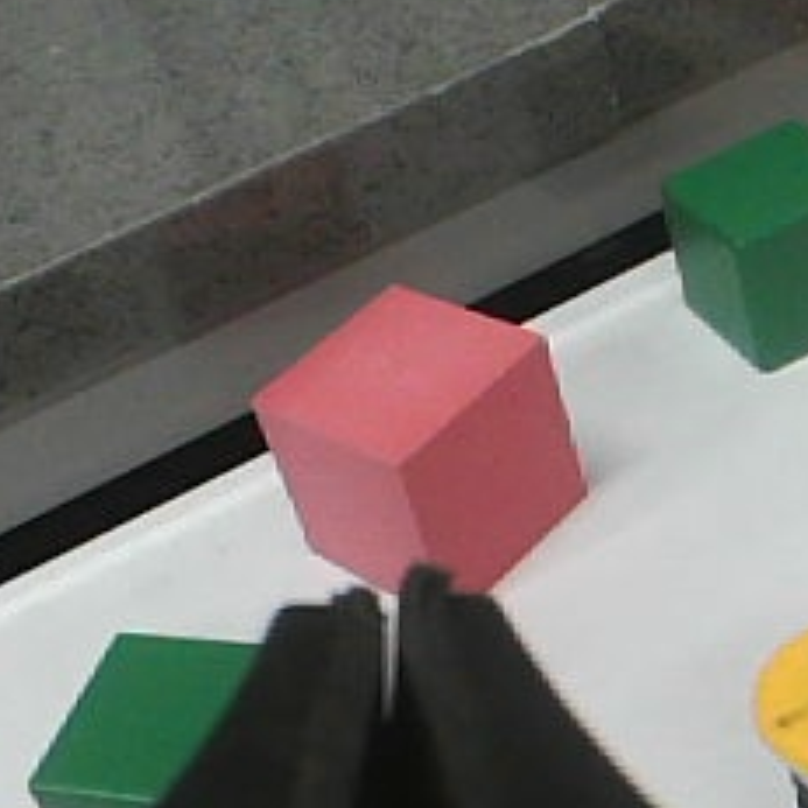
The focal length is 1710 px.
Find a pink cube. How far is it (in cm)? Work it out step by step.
Pixel: (417, 435)
Opposite edges: (337, 333), (519, 555)
Size in pixels = sqrt((519 - 337)**2 + (555 - 333)**2) = 287 px
True size ~ 8.0 cm
Distance from the camera = focal length * true size / size in pixels = 1710 * 8.0 / 287 = 47.7 cm
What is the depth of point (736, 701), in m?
0.419
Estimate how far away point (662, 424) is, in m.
0.508
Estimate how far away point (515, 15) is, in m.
0.537
